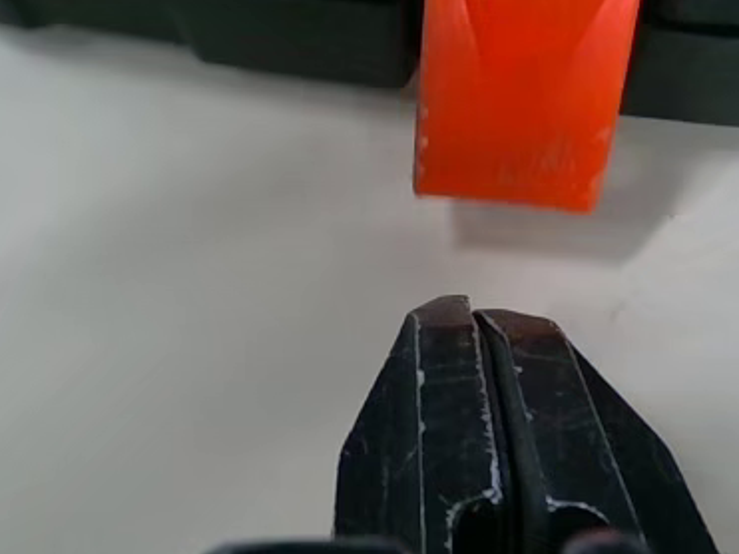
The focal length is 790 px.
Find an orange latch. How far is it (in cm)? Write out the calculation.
Location: (524, 70)
Endpoints: (421, 53), (627, 75)
Apparent size = sqrt((627 - 421)^2 + (75 - 53)^2) = 207 px
True size: about 2.5 cm
Distance from the camera = focal length * true size / apparent size = 790 * 2.5 / 207 = 9.5 cm
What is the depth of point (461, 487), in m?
0.065
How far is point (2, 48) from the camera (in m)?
0.147
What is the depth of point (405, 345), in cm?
8.4
